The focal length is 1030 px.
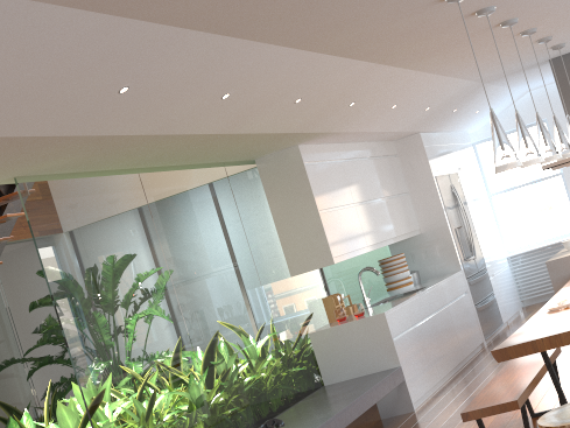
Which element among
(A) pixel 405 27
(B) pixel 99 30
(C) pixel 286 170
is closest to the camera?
(B) pixel 99 30

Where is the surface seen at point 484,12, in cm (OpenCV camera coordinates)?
(120, -122, 619)

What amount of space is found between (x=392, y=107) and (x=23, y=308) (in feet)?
11.9

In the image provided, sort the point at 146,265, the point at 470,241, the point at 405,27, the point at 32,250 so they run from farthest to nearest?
the point at 470,241, the point at 32,250, the point at 146,265, the point at 405,27

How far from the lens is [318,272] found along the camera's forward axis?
886cm

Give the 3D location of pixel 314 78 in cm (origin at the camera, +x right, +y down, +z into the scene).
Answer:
(19, -84, 650)

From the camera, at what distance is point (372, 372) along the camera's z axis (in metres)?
8.09

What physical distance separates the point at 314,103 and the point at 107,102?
2.36m

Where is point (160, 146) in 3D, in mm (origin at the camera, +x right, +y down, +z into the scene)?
(-715, -390, 6130)

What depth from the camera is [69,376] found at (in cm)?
948

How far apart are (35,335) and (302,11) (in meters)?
5.25

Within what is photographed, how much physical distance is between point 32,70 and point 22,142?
711mm

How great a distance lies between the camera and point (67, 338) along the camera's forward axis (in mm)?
5662

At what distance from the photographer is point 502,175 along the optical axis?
41.9 feet

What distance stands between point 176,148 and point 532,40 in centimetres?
326

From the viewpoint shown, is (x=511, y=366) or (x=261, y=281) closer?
(x=511, y=366)

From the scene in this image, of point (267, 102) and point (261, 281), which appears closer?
point (267, 102)

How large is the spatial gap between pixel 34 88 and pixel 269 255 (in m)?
4.00

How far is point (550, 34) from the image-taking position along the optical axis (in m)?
8.08

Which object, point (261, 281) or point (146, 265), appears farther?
point (261, 281)

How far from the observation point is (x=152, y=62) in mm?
4771

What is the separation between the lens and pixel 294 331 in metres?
8.10

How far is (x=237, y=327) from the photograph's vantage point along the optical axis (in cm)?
732
